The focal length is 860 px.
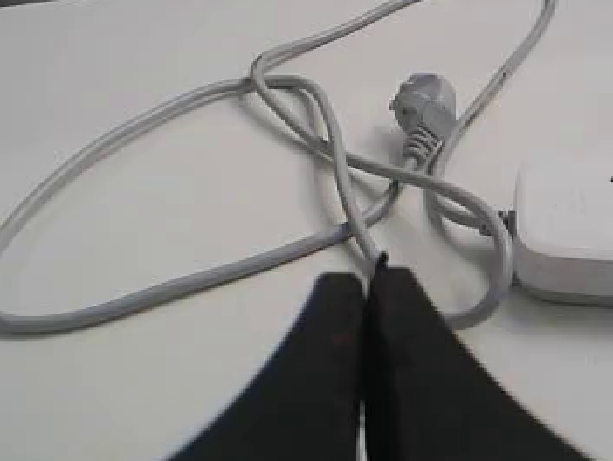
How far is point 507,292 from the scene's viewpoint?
1.200 ft

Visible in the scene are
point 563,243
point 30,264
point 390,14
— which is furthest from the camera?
point 390,14

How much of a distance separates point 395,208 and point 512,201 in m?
0.06

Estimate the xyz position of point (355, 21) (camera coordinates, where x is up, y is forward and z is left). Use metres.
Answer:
(0.146, 0.590, -0.034)

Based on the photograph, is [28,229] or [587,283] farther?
[28,229]

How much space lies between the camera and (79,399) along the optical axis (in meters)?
0.35

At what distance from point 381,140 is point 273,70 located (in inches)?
4.45

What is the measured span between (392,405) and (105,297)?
0.32 m

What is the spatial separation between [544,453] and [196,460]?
1.14 inches

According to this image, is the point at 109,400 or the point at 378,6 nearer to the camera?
the point at 109,400

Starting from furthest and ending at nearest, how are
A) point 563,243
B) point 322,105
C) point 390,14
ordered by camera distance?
1. point 390,14
2. point 322,105
3. point 563,243

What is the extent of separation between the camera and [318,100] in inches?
19.71

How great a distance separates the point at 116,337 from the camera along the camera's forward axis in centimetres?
37.5

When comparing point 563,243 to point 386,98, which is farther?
point 386,98

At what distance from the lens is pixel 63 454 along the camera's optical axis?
333 millimetres

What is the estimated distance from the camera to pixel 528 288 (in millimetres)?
363

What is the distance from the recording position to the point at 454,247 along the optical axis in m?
0.39

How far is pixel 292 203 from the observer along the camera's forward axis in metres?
0.43

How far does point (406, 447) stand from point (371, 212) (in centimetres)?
33.8

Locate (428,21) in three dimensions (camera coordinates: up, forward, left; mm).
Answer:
(146, 589, -86)

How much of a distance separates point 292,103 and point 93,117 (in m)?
0.12

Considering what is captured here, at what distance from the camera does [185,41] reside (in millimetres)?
587

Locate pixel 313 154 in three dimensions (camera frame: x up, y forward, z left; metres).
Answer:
(0.041, 0.466, -0.004)
